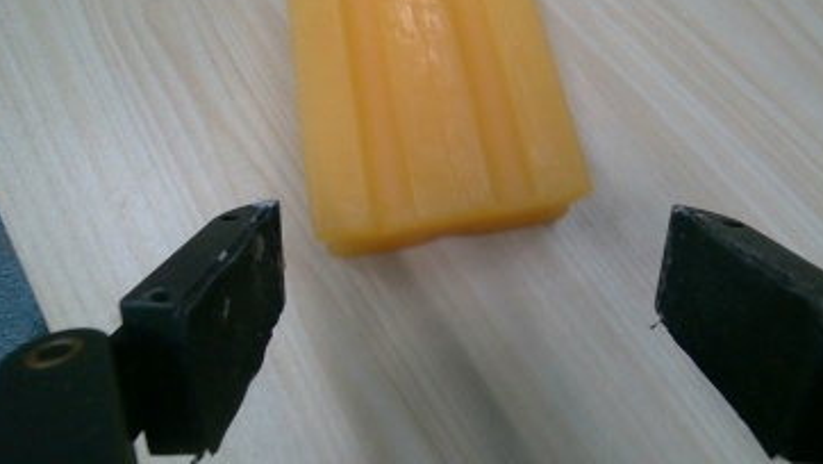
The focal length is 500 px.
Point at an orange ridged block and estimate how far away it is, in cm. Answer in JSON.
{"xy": [444, 155], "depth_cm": 12.9}
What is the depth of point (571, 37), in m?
0.174
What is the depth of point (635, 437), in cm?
13.9
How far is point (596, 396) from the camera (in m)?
0.141
